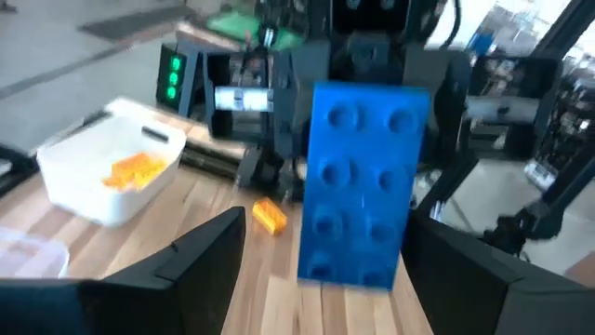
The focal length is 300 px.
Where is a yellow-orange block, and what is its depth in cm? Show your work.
Pixel: (267, 213)
Edge pixels: (256, 202), (283, 229)
Size in the image = sqrt((283 - 256)^2 + (229 - 202)^2) = 38 px
True size ≈ 7.3 cm
Distance = focal length * true size / size in the image = 300 * 7.3 / 38 = 57.6 cm
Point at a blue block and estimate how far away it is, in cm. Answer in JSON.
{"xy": [341, 205], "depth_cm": 8.0}
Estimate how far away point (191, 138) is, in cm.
69.9
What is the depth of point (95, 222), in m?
0.44
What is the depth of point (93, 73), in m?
2.62
